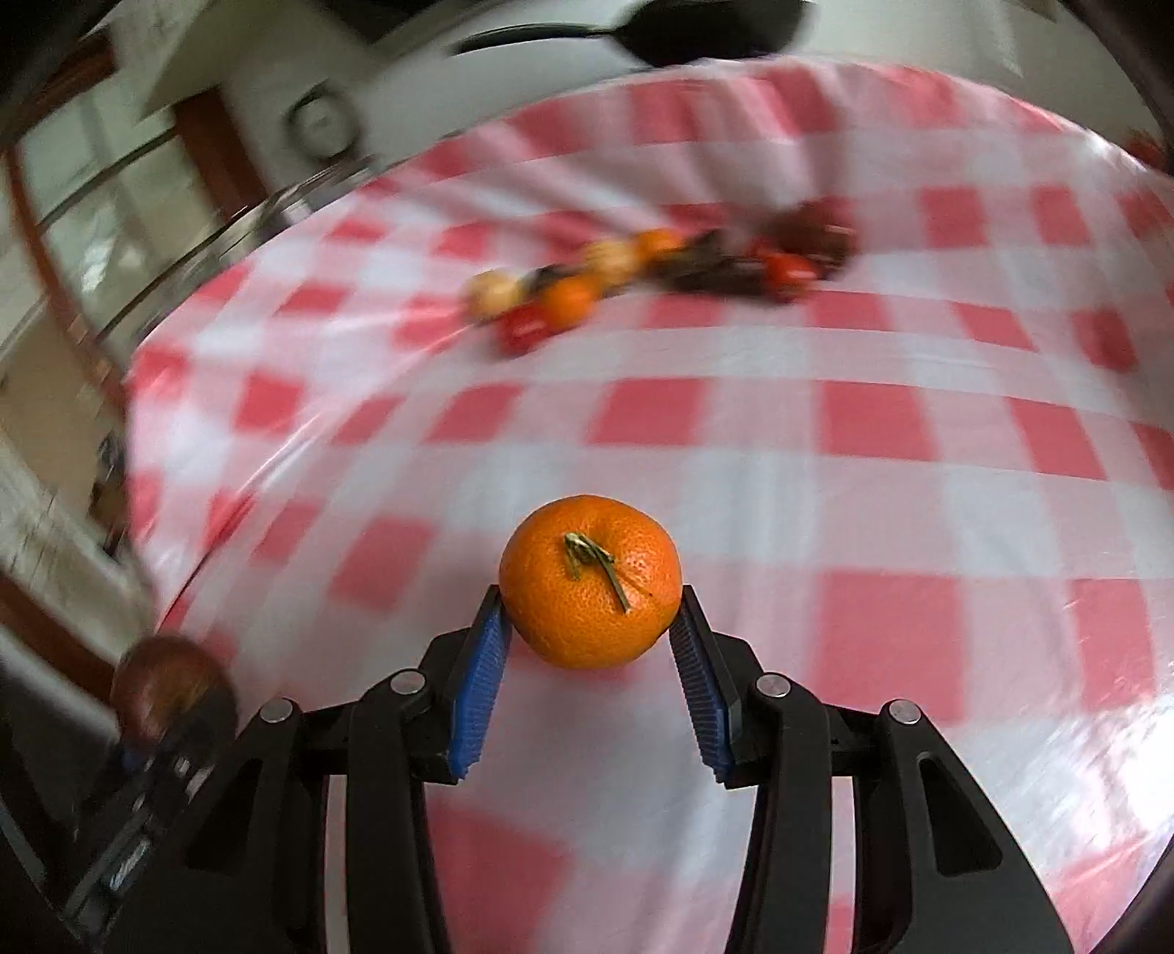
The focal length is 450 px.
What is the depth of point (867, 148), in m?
0.210
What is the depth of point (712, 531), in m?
0.166
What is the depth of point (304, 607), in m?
0.202
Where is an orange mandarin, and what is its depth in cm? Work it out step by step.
Position in the image: (591, 580)
Edge pixels: (502, 595), (680, 569)
Size in pixels = sqrt((680 - 502)**2 + (595 - 569)**2) = 180 px
True size ~ 4.6 cm
Distance from the camera = focal length * true size / size in pixels = 450 * 4.6 / 180 = 11.5 cm
